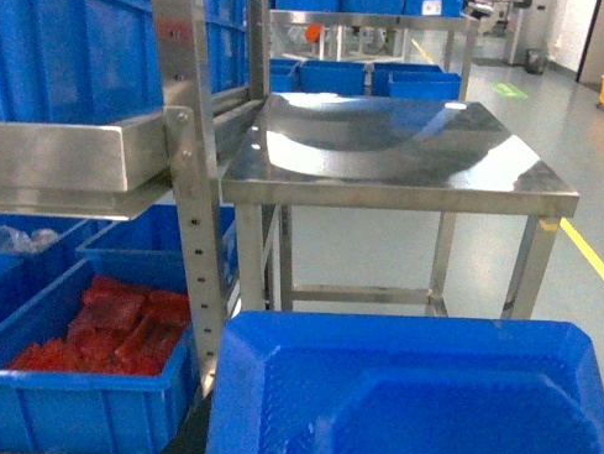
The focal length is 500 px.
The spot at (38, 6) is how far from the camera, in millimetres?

It's about 542 mm away.

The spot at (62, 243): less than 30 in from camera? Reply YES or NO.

NO

